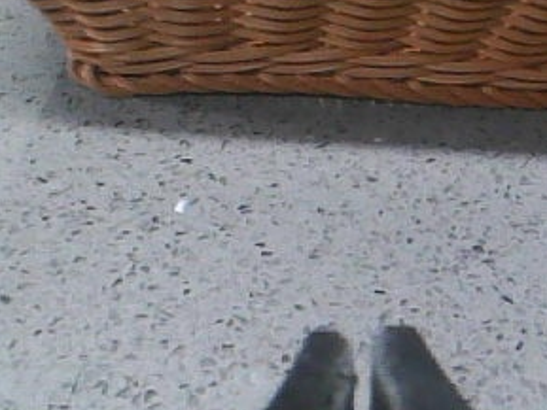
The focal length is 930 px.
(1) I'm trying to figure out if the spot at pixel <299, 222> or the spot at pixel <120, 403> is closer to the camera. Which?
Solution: The spot at pixel <120, 403>.
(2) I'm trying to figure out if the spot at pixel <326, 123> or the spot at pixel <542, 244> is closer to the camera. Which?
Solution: The spot at pixel <542, 244>.
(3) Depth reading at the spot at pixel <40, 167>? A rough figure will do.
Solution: Around 23 cm.
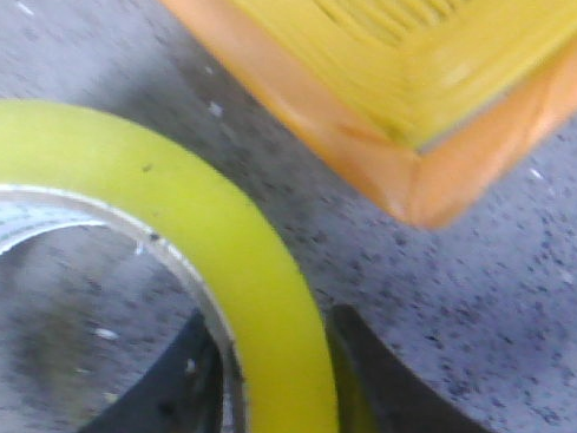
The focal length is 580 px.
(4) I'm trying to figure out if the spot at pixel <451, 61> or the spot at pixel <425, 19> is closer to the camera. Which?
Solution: The spot at pixel <451, 61>.
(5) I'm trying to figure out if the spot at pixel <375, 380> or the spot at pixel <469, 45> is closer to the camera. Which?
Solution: The spot at pixel <375, 380>.
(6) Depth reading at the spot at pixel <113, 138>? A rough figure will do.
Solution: Around 10 cm.
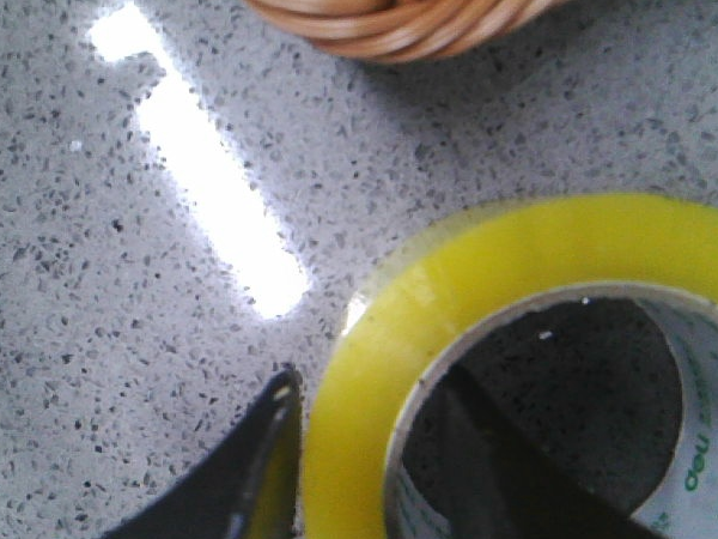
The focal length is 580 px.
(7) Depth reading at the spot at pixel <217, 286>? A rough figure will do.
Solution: Around 16 cm.
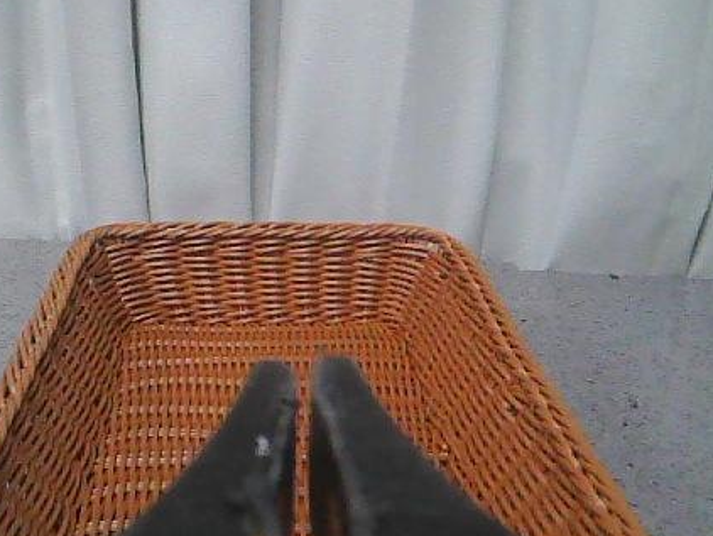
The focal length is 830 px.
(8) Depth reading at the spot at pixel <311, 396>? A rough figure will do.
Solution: Around 10 cm.
